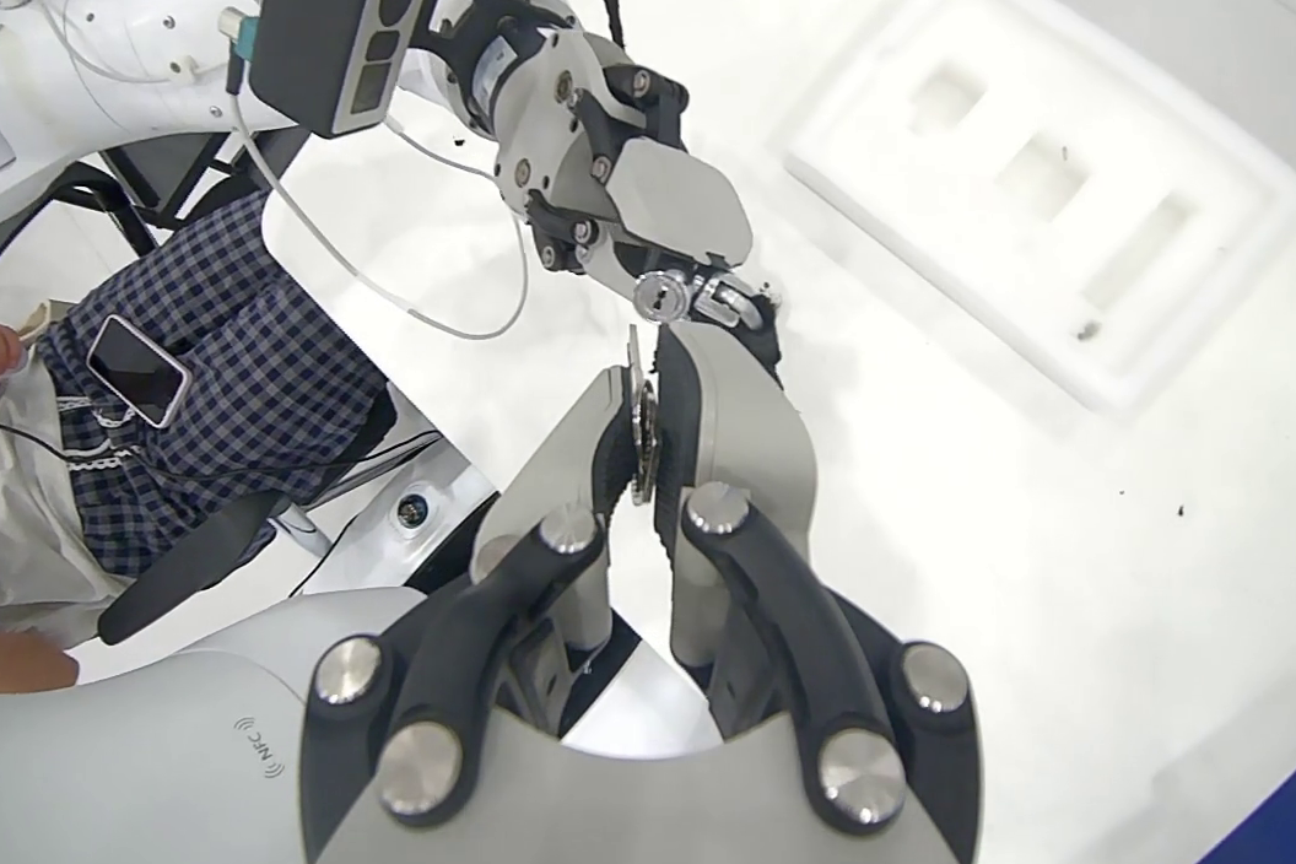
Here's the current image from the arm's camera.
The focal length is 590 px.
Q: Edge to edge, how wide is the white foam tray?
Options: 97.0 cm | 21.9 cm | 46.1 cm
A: 21.9 cm
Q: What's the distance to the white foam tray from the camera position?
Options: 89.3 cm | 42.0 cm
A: 42.0 cm
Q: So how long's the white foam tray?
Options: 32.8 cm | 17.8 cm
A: 32.8 cm
